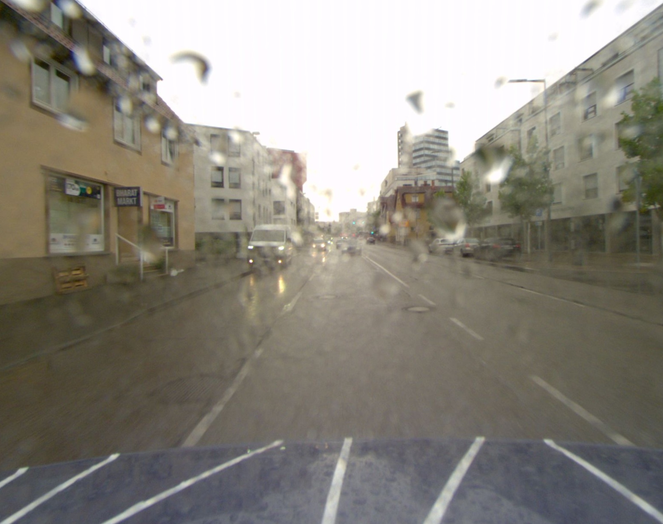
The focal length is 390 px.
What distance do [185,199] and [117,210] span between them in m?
6.56

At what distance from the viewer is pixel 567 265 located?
766 inches

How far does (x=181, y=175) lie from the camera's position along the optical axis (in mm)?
19617

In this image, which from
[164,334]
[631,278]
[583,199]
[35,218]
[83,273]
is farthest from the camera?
[583,199]

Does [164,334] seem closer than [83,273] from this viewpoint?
Yes

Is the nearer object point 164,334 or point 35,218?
point 164,334

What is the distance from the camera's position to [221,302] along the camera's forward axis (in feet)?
36.2

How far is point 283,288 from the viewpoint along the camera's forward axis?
13437 mm

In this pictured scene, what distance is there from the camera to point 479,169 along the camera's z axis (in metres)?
51.1

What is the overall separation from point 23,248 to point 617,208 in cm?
3159

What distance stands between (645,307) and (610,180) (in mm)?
22487

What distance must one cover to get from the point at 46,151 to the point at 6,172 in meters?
1.45

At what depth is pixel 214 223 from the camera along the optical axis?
1342 inches

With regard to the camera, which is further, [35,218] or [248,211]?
[248,211]

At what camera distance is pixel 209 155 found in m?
33.6

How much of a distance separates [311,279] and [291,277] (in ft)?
3.67

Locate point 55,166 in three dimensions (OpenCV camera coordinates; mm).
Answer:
(-7684, -2694, 11188)

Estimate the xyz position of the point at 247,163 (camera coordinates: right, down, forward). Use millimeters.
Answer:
(-7472, -8845, 35092)

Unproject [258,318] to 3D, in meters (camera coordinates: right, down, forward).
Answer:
(-1.54, 1.22, 8.64)

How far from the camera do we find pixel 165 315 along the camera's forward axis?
9.59 metres

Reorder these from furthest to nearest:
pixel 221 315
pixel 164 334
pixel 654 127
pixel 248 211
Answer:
pixel 248 211 → pixel 654 127 → pixel 221 315 → pixel 164 334

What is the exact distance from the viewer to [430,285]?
13.4 metres

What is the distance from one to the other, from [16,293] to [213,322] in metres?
5.32
